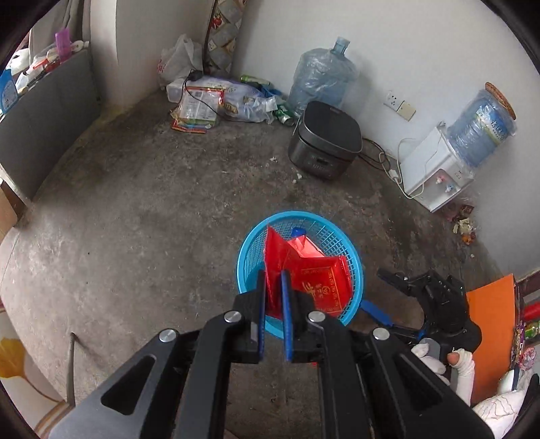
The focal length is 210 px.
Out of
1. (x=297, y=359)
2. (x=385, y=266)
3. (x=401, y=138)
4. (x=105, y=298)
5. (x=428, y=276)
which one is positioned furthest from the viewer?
(x=401, y=138)

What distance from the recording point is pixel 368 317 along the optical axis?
569 millimetres

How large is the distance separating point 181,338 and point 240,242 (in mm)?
514

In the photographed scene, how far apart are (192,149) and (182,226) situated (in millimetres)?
310

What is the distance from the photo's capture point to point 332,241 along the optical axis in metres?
0.442

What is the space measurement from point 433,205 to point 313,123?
837mm

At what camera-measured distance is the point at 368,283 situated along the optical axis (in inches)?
24.61

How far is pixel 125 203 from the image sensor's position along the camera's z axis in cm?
53.0

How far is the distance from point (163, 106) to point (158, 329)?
0.907 m

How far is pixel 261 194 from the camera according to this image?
2.185ft

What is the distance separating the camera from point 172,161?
63.7 cm

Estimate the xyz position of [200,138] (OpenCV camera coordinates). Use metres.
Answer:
(-0.266, -0.337, 0.712)

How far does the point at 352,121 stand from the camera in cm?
69.5

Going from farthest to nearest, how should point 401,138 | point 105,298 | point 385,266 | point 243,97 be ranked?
point 401,138
point 243,97
point 385,266
point 105,298

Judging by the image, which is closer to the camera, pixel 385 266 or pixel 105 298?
pixel 105 298

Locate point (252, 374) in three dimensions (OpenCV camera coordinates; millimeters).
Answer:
(-46, 375, 432)

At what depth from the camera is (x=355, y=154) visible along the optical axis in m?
0.615

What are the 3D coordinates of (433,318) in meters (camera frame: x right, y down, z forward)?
(0.193, 0.108, 0.171)

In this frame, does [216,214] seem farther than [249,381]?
Yes

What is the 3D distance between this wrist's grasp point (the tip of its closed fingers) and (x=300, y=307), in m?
0.043

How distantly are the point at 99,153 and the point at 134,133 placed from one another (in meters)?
0.169

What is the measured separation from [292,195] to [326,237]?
28.9 centimetres

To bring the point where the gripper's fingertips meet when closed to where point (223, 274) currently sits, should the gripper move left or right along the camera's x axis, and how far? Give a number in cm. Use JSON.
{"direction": "left", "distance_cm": 12.3}

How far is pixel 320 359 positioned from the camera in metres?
0.065

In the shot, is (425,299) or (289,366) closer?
(425,299)

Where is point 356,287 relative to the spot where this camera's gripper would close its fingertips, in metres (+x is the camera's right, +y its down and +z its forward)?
(0.173, 0.086, 0.248)

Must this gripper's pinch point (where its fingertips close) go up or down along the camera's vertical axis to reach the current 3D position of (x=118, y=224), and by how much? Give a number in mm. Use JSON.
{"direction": "up", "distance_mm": 44}
